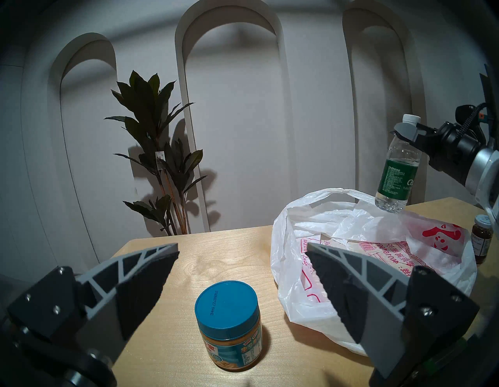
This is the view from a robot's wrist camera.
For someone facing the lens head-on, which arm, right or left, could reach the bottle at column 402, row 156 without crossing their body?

left

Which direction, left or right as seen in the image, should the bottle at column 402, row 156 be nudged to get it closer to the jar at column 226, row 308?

left

